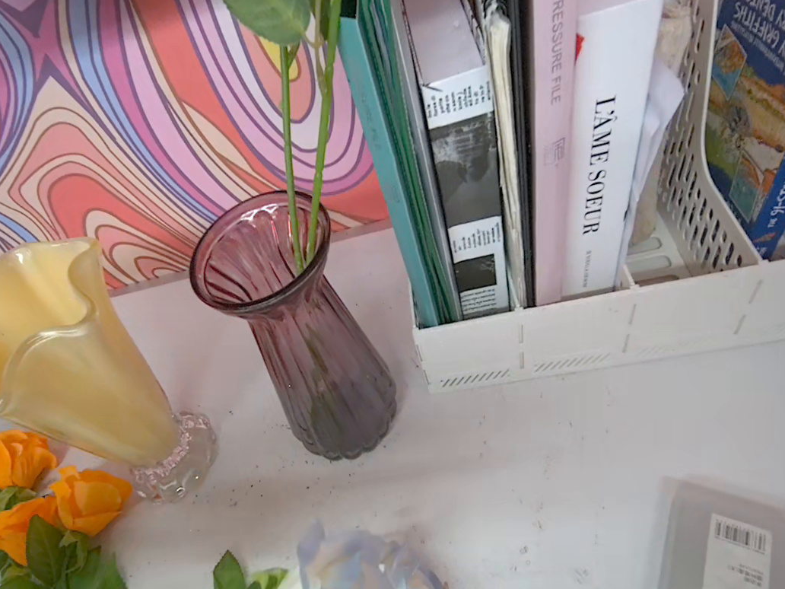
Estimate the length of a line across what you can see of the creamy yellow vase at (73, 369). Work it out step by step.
Actual size ≈ 12.4 cm
Endpoints: (55, 438), (101, 264)
Size in pixels = sqrt((101 - 55)^2 + (438 - 264)^2) = 180 px
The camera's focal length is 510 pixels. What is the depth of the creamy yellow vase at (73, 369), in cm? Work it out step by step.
Distance = focal length * actual size / size in pixels = 510 * 12.4 / 180 = 35.1 cm
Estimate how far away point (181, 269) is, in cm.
73.0
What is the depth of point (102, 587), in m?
0.455
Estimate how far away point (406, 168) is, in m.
0.310
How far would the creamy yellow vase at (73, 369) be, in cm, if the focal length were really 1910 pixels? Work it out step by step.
Distance = focal length * actual size / size in pixels = 1910 * 12.4 / 180 = 131.6 cm
